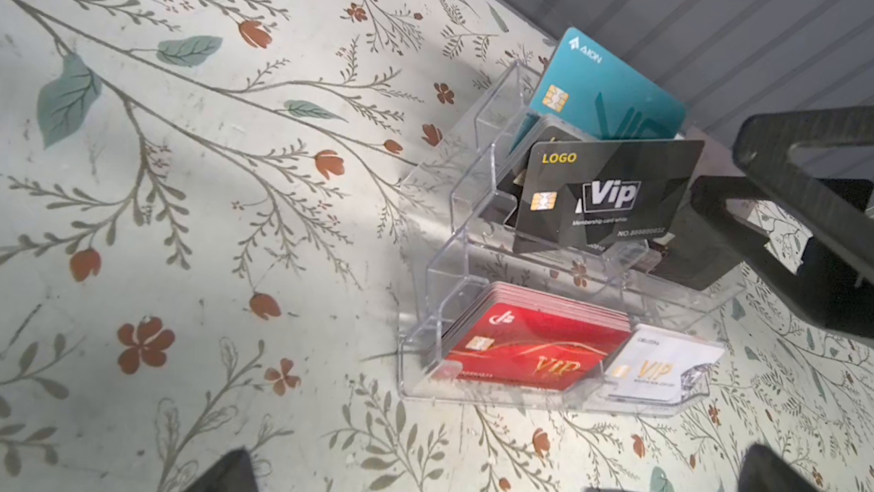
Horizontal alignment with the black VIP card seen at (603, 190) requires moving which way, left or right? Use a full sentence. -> Aligning the TCP with the black VIP card seen at (603, 190) requires a shift to the right.
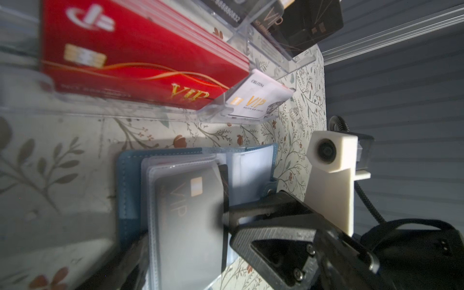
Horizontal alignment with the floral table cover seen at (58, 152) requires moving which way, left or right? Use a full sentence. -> Aligning the TCP with the floral table cover seen at (58, 152) requires a shift to the left.
